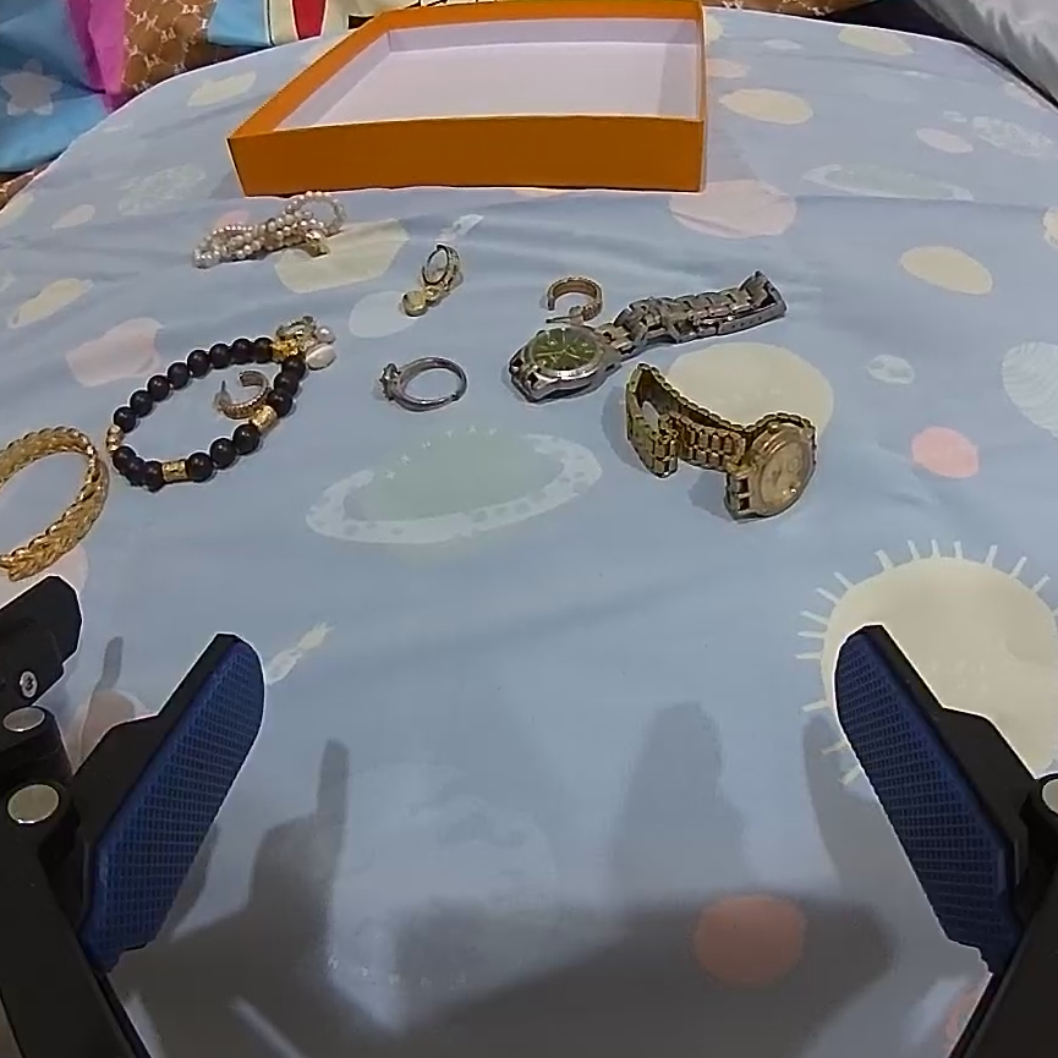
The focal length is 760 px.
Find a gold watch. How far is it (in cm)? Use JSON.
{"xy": [767, 462], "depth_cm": 17.2}
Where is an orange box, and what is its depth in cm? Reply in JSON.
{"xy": [557, 93], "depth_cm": 37.0}
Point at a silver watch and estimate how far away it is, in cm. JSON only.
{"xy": [563, 358], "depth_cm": 21.4}
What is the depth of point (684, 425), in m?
0.187
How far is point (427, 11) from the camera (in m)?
0.427
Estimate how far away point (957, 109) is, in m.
0.345
